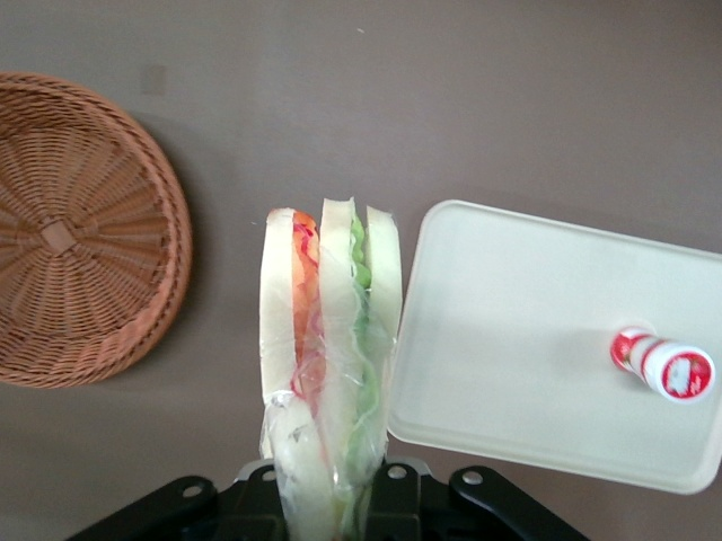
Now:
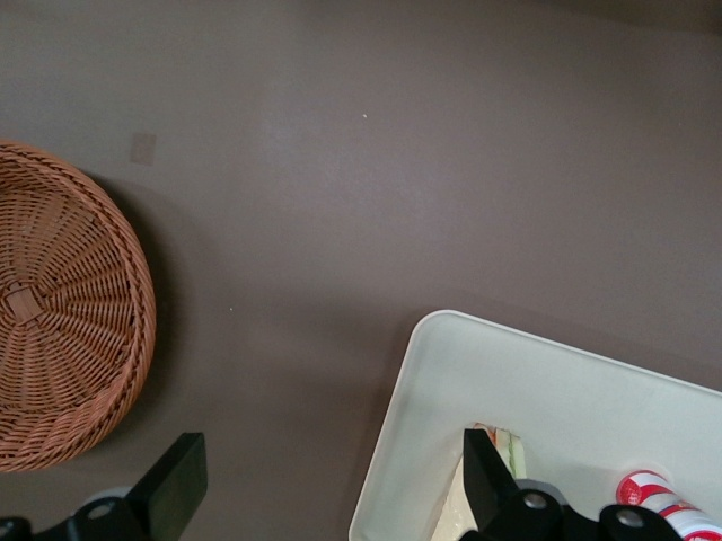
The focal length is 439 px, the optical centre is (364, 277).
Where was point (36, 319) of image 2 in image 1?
[71, 249]
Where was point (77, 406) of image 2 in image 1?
[119, 328]
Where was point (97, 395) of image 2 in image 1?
[137, 315]
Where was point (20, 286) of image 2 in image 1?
[52, 219]
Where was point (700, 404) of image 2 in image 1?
[674, 262]
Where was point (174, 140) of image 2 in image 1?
[182, 68]
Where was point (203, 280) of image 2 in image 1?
[225, 198]
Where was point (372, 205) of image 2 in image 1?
[375, 113]
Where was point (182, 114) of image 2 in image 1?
[187, 42]
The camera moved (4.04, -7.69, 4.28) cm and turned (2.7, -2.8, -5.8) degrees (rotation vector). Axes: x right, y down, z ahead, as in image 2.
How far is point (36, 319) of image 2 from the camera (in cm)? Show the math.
Same point in image 1: (71, 249)
Lens distortion: small
With the camera's turn undone = (71, 249) rotated by (-2.7, 2.8, 5.8) degrees = (105, 243)
Disparity in y = 243 − 319 = -76 px
Pixels from centre = 243 − 277 = -34 px
Depth = (focal length × move down − pixels from centre × move ahead) / disparity = (439 × (-7.69) − (-34) × 4.28) / (-76) = (-3375.91 − (-145.52)) / (-76) = -3230.39 / (-76) = 42.5 cm
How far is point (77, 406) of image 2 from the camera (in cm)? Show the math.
Same point in image 1: (119, 328)
Lens distortion: small
With the camera's turn undone = (119, 328) rotated by (-2.7, 2.8, 5.8) degrees = (140, 324)
Disparity in y = 324 − 406 = -82 px
Pixels from centre = 324 − 277 = 47 px
Depth = (focal length × move down − pixels from centre × move ahead) / disparity = (439 × (-7.69) − 47 × 4.28) / (-82) = (-3375.91 − 201.16) / (-82) = -3577.07 / (-82) = 43.6 cm
